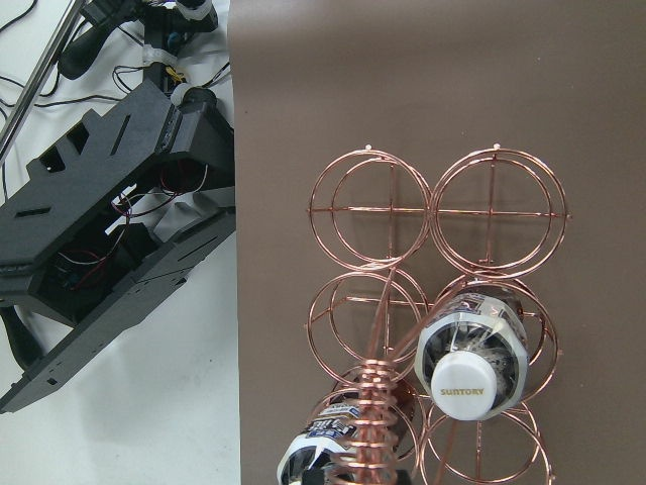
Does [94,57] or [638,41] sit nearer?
[638,41]

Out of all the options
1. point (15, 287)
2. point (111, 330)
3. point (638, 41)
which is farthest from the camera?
point (111, 330)

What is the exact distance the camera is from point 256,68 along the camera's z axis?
464 mm

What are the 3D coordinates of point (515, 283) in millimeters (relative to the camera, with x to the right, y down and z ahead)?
(173, 35, 424)

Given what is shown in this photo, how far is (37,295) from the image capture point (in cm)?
45.3

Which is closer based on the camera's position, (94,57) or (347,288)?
(347,288)

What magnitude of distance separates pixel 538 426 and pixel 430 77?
13.22 inches

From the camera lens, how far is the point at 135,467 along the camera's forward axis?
67.2 cm

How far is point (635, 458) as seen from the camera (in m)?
0.415

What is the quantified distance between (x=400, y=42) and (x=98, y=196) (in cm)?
31.8

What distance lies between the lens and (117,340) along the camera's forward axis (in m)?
0.660

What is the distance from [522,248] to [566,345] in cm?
9.5

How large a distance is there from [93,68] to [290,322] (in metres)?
0.444

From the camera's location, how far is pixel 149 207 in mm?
615

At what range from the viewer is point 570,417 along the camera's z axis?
1.395ft

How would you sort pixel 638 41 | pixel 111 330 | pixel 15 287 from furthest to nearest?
pixel 111 330 → pixel 15 287 → pixel 638 41

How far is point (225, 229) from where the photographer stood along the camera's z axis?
0.528 metres

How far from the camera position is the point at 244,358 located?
1.638 ft

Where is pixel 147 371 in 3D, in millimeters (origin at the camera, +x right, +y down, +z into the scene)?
(-244, 175, 653)

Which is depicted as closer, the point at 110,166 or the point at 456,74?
the point at 456,74

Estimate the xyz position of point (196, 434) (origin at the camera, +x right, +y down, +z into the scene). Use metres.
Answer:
(-0.174, 0.260, 0.643)

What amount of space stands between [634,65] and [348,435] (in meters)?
0.373

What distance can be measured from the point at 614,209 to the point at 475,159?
4.84 inches
